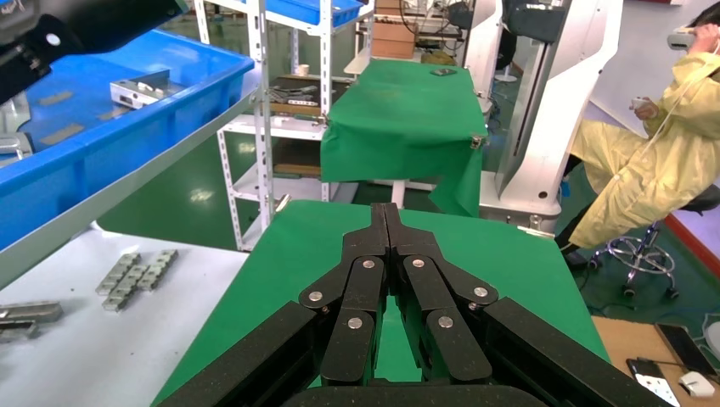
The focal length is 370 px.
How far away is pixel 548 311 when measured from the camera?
51.8 cm

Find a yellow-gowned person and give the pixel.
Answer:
[654, 170]

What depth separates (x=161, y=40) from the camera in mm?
498

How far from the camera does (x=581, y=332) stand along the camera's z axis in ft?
1.602
